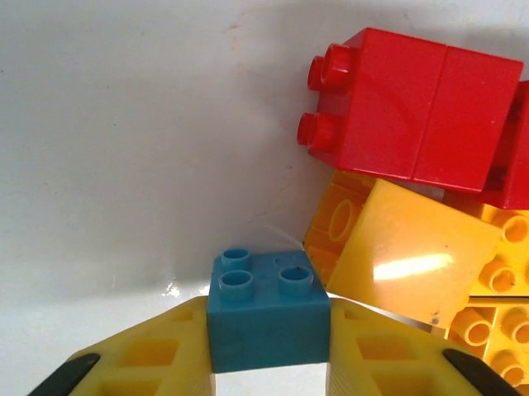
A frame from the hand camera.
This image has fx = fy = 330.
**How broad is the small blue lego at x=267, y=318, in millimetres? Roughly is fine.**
roughly 31 mm

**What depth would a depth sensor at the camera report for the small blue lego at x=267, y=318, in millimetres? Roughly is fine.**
roughly 81 mm

